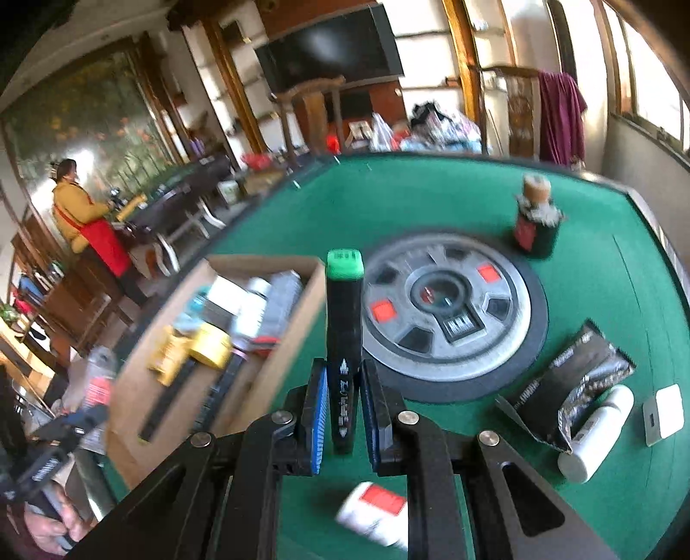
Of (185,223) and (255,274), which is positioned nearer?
(255,274)

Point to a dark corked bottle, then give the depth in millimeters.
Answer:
[537,224], 220 millimeters

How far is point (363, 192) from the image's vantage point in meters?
0.452

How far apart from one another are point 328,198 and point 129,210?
193.4cm

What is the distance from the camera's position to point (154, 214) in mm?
1274

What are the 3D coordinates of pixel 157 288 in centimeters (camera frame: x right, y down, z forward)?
(-167.7, -8.4, 200.7)

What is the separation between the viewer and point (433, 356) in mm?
211

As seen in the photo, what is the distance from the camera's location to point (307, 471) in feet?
0.215

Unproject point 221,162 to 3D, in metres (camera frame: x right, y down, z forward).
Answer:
(-0.847, -0.961, 1.573)

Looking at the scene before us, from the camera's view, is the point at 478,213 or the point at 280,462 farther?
the point at 478,213

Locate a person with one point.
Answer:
(86,224)

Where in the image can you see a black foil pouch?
[565, 384]

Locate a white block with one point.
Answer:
(664, 414)

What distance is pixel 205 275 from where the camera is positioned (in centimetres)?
35.6

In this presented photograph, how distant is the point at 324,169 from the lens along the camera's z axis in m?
0.597

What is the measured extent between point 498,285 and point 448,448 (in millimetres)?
223

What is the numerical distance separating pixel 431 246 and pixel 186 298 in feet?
1.103

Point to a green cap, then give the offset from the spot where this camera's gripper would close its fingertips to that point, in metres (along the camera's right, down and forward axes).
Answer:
(345, 265), offset (0.000, -0.048, -0.039)

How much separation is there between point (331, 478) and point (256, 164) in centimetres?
281.4

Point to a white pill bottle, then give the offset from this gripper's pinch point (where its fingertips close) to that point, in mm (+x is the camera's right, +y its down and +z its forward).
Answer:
(375, 513), offset (19, 88, -15)

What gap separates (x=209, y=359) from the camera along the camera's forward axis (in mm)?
229

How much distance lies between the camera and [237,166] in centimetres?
259.8
